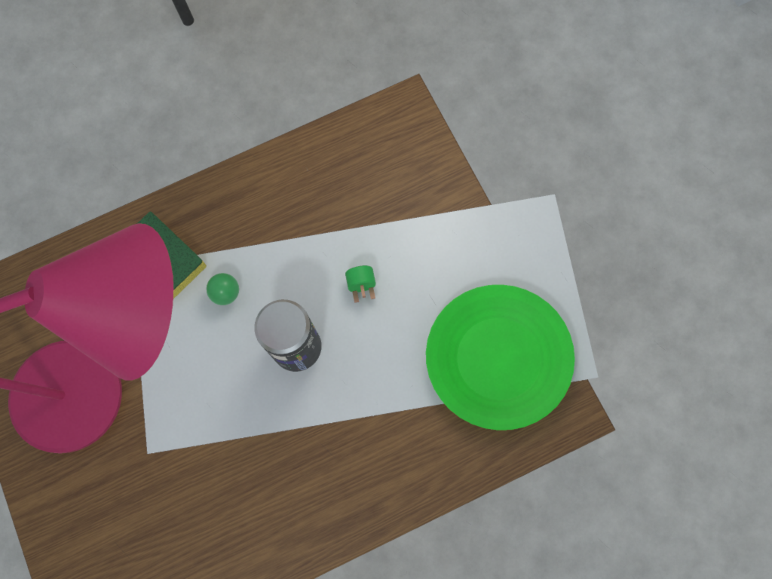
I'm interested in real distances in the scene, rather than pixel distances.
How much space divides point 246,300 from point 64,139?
101.8 cm

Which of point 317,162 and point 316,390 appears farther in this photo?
point 317,162

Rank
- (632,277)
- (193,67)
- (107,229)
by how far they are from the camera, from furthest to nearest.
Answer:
(193,67), (632,277), (107,229)

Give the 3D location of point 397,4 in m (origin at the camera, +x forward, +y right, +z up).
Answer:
(1.957, 0.027, 0.668)

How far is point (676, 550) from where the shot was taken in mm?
1594

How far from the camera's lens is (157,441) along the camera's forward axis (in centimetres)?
107.1

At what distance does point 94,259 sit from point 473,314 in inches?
20.65

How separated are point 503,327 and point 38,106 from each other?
4.453ft

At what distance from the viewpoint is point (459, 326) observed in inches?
42.71

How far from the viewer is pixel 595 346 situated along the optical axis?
5.612ft

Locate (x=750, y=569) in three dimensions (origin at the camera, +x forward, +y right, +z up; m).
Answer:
(1.578, 0.690, -0.530)

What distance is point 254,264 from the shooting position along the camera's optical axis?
3.712ft

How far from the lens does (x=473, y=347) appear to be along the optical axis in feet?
3.547

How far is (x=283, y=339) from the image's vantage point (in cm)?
97.4

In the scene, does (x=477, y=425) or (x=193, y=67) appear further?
(x=193, y=67)

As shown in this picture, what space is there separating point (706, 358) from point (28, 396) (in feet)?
4.172

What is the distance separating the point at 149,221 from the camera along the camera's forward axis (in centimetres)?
112.6
